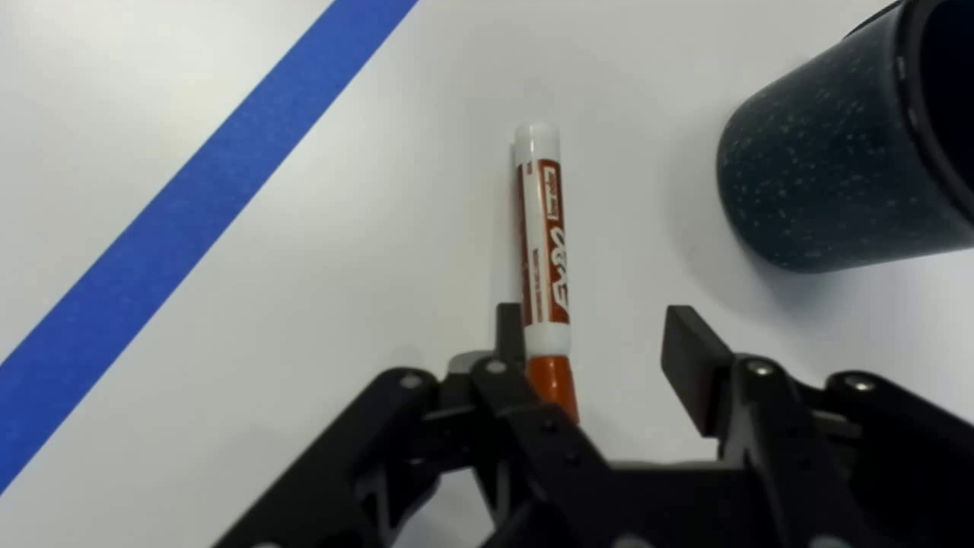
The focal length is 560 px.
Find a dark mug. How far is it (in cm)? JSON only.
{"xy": [847, 151], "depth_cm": 20.0}
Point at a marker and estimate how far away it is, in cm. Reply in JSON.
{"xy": [536, 135], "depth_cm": 22.1}
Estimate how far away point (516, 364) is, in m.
0.13
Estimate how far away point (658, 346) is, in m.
0.24
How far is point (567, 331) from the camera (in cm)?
20.3
